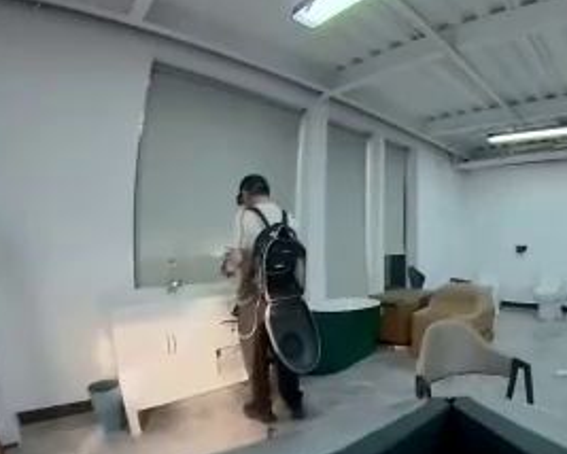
Query: Next, the distance between point (x=391, y=183) and point (x=417, y=249). Answer in m. Reply in plain English.
Result: Around 0.94 m, point to point.
Query: Next, the distance between point (x=502, y=1) and point (x=480, y=368). Answer in m. Reply in plain English.
Result: Around 2.30 m, point to point.
Query: Next, the distance between point (x=406, y=232) and point (x=221, y=22). Answer in m. Reply in plain English.
Result: Around 3.15 m, point to point.
Query: Depth check: is point (x=502, y=1) in front of point (x=328, y=389) from the camera's point of view? Return a boolean.
Result: True
Query: distance from camera to point (x=480, y=368) (m)? Reply in plain English.
Result: About 1.15 m.
